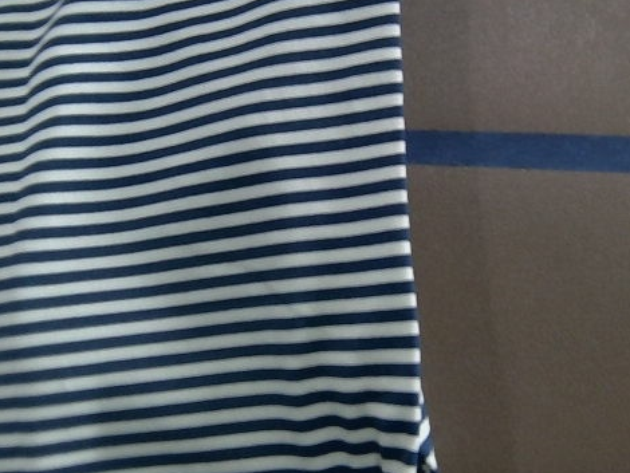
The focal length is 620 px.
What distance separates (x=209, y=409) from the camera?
16.5 cm

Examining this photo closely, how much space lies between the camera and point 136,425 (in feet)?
0.55

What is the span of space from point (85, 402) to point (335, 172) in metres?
0.09

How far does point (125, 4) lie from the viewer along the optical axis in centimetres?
19.6

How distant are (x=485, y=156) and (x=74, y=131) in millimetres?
122

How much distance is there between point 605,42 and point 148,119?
0.14 metres

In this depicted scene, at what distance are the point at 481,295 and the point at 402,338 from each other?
2.6 centimetres

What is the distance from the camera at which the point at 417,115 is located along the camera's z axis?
0.578 feet

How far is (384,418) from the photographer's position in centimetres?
15.4

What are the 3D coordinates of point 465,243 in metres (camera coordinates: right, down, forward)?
(0.041, 0.002, 0.168)

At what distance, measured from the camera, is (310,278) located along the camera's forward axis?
166 millimetres

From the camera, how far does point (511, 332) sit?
162 mm

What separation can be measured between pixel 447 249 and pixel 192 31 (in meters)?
0.10

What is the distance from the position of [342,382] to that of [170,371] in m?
0.05

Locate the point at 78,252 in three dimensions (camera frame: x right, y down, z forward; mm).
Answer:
(-68, 5, 183)

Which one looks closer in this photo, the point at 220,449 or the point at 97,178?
the point at 220,449

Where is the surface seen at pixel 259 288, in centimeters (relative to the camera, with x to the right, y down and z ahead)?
(-1.5, 1.4, 17.0)

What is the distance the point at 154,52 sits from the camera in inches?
7.62

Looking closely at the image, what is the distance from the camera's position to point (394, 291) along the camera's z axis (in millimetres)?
160

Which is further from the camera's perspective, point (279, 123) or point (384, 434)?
point (279, 123)
